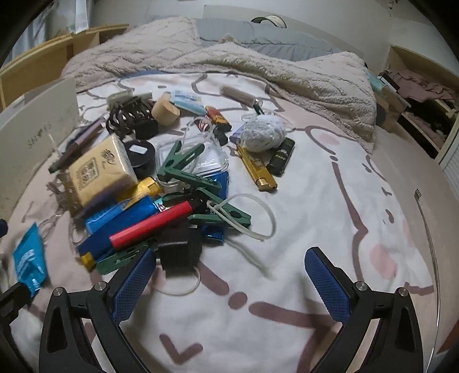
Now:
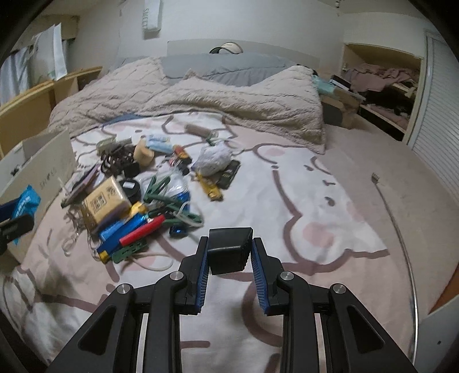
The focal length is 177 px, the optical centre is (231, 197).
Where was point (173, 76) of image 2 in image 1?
[208, 38]
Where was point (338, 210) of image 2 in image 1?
[397, 229]
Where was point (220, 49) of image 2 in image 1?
[263, 19]
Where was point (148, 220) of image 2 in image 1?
[162, 209]
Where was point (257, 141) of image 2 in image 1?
[307, 122]
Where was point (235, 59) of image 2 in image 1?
[278, 32]
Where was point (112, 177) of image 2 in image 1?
[114, 136]
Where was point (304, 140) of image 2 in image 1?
[355, 133]
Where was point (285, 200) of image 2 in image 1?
[348, 207]
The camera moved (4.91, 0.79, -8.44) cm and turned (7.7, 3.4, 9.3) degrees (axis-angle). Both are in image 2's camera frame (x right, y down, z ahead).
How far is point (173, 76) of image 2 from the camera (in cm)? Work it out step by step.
In image 1: (208, 38)
Lens distortion: too large to triangulate
Depth ≈ 74.3 cm
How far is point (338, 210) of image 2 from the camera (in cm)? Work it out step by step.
In image 1: (397, 229)
Lens distortion: too large to triangulate
Depth ≈ 25.4 cm
